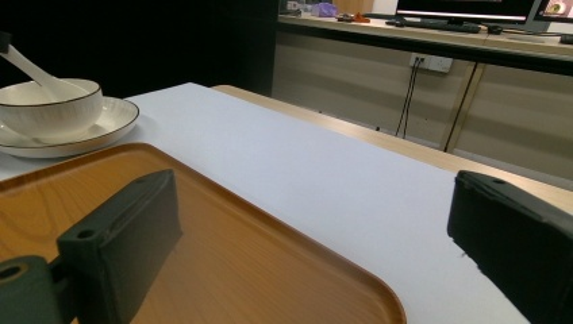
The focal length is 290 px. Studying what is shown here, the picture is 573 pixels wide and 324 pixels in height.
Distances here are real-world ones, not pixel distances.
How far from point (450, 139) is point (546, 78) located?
1.298ft

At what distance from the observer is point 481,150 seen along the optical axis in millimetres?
1304

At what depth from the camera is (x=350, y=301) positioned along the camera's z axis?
21.0cm

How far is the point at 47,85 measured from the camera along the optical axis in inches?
15.74

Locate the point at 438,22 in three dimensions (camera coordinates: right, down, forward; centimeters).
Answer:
(68.7, -62.9, 131.3)

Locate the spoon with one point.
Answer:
[34, 68]

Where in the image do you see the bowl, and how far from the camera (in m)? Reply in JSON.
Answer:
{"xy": [47, 105], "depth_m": 0.340}

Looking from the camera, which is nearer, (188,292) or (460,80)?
(188,292)

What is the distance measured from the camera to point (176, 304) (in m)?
0.203

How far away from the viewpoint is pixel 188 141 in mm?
427

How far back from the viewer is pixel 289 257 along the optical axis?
0.243m

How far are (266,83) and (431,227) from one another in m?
1.198

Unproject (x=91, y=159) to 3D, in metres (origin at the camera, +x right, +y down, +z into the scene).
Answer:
(-0.237, -0.002, 0.355)

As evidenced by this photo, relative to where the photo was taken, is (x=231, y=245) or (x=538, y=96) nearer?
(x=231, y=245)

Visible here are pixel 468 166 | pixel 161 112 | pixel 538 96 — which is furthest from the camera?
pixel 538 96

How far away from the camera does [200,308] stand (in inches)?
7.92

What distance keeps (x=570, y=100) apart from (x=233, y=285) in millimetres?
1414

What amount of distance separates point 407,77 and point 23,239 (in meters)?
1.414

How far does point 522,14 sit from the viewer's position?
3.949 feet
